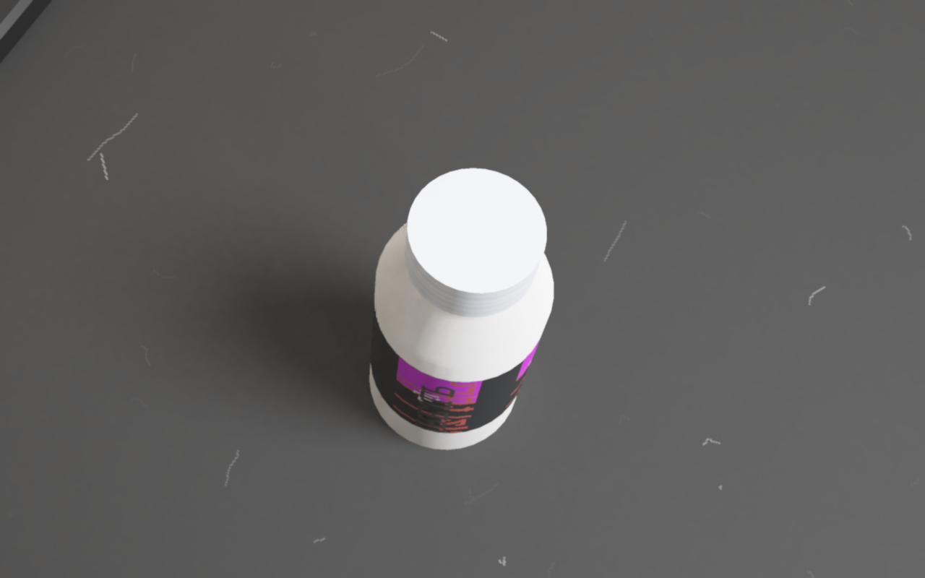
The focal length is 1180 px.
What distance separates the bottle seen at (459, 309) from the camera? 25.6 cm
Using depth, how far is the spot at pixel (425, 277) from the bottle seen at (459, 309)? 1.1 cm
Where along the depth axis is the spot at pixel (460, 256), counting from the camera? 25.1 cm
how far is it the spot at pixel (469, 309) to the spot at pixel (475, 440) 8.0 cm
